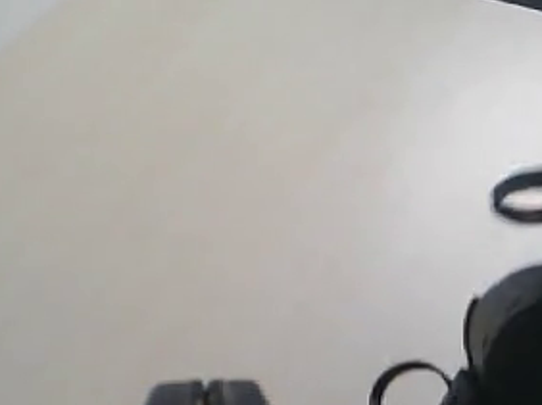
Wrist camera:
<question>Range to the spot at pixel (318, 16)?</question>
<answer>984 mm</answer>
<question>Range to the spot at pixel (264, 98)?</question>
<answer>879 mm</answer>
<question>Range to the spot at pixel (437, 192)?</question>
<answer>788 mm</answer>
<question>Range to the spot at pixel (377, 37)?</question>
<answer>959 mm</answer>
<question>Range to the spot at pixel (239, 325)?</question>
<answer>677 mm</answer>
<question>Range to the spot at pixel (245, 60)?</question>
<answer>923 mm</answer>
